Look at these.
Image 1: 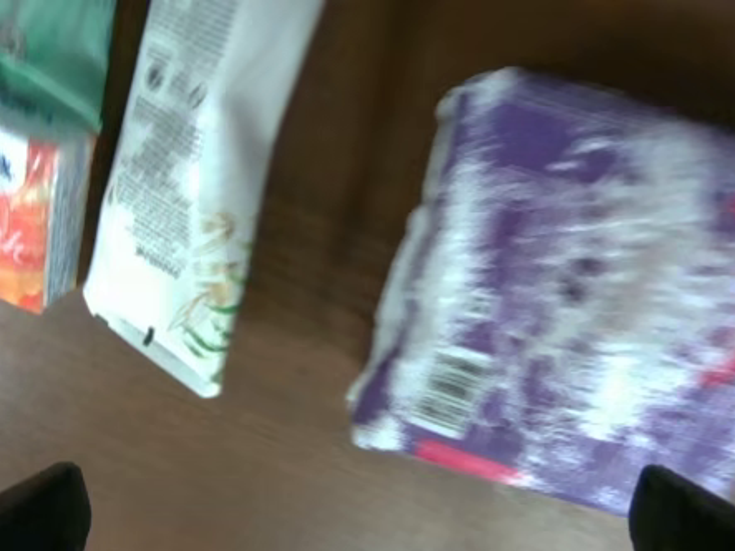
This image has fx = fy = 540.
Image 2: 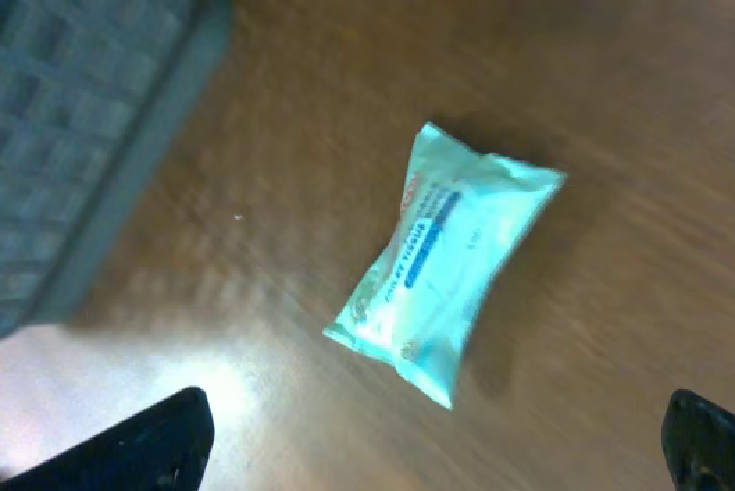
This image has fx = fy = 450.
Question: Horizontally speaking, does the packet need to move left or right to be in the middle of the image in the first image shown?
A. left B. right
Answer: B

